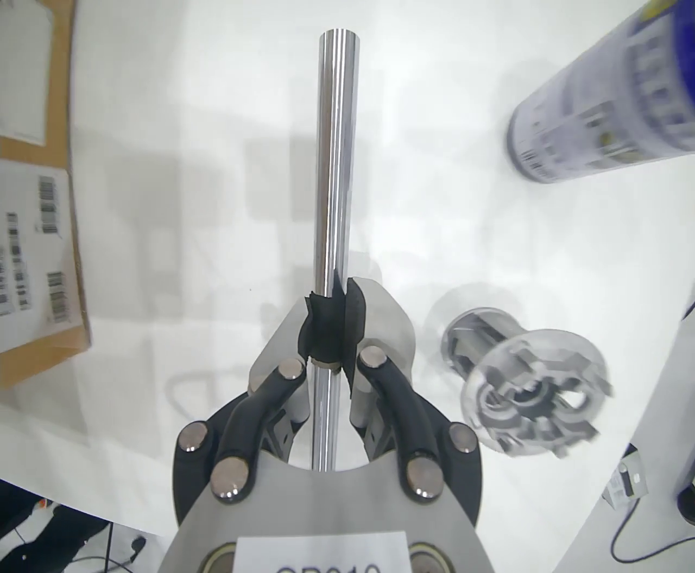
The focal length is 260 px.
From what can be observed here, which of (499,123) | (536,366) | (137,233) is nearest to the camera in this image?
(536,366)

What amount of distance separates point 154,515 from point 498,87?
1.354 ft

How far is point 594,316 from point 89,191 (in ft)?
1.035

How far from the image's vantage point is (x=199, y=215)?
0.512ft

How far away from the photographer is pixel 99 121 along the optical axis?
5.82 inches

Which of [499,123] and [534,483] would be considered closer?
[499,123]

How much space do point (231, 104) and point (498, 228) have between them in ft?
0.527

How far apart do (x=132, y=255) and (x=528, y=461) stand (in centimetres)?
29.4

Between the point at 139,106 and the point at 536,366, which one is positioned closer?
the point at 536,366

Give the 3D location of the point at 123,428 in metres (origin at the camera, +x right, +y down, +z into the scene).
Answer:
(-0.172, 0.111, 0.211)

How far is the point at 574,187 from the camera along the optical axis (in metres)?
0.128

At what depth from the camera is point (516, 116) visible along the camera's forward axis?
121mm

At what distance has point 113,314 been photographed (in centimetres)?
18.2

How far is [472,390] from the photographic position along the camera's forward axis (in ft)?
0.346

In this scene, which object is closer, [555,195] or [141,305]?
[555,195]

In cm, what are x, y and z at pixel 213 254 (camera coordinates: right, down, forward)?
(-7.5, -2.2, 16.2)

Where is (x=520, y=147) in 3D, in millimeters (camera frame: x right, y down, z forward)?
(90, -70, 120)

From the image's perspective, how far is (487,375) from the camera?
0.333ft

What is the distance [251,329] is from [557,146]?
184 mm

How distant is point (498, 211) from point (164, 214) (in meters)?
0.193

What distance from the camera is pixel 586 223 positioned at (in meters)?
0.131

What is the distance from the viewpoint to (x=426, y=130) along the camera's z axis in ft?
0.428

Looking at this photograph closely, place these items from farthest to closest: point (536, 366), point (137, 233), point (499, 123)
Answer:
point (137, 233), point (499, 123), point (536, 366)
